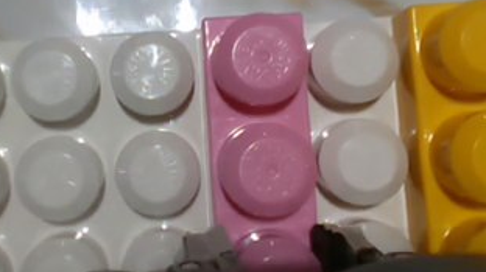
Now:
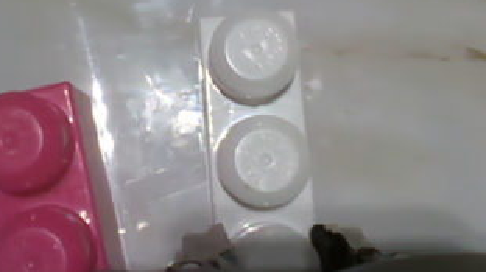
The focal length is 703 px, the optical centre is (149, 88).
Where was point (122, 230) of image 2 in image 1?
out of view
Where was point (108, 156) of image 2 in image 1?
out of view
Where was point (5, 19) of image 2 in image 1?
out of view
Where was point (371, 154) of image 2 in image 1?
out of view
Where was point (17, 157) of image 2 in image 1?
out of view
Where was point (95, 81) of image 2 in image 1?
out of view
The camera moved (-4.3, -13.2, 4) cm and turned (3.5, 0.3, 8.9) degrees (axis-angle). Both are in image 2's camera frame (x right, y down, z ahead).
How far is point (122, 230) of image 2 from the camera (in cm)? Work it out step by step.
In image 1: out of view, so can't triangulate
Depth by eye ≈ 23.5 cm
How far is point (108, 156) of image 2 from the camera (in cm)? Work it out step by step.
In image 1: out of view, so can't triangulate
Depth by eye ≈ 23.8 cm
